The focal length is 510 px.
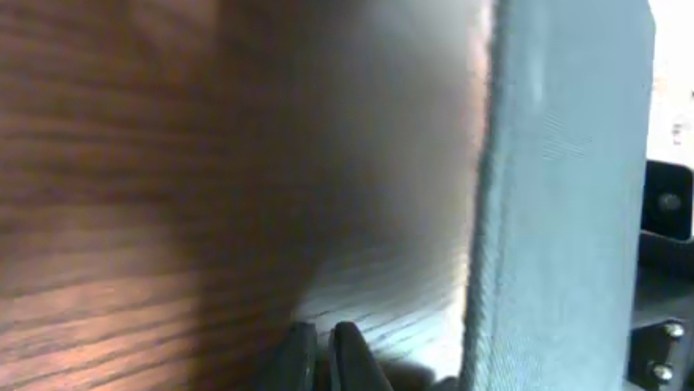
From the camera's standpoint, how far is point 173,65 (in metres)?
0.124

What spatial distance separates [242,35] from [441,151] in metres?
0.150

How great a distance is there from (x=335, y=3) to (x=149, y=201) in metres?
0.100

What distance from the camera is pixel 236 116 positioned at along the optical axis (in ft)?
0.472

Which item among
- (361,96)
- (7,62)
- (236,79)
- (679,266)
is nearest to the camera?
(7,62)

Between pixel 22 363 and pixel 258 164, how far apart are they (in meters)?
0.078

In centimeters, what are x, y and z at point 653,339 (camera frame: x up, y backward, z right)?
(-6.8, -25.2, 14.5)

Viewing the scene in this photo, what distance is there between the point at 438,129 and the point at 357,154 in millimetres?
78

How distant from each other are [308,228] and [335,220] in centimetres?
1.6

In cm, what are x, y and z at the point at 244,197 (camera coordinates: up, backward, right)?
(0.0, -14.9, -3.0)

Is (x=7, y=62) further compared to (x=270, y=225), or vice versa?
(x=270, y=225)

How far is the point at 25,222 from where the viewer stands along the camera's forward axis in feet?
0.323

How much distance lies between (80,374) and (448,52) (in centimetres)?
22.2

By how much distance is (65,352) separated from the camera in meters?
0.108

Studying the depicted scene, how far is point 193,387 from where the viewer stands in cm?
14.0

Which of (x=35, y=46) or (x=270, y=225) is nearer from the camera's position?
(x=35, y=46)

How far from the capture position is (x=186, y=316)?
0.444ft

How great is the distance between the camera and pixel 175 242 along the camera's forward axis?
0.427 ft

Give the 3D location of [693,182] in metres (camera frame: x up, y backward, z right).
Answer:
(0.006, -0.251, 0.165)

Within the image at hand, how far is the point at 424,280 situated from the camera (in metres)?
0.264

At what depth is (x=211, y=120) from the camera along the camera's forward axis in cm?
13.6

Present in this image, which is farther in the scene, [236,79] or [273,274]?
[273,274]

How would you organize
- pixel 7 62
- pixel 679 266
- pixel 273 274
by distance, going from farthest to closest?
pixel 679 266 > pixel 273 274 > pixel 7 62
